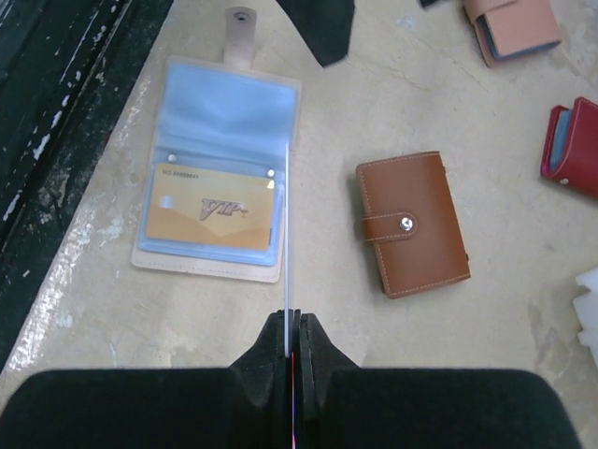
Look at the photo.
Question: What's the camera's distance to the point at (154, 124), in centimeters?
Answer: ~29.8 cm.

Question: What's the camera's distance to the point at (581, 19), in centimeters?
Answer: ~39.2 cm.

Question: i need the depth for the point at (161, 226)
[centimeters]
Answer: ~28.2 cm.

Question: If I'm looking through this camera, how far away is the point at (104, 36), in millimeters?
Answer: ~298 mm.

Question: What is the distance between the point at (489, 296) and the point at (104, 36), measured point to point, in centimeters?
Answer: ~36.4 cm.

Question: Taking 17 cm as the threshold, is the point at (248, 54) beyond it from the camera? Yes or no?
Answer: Yes.

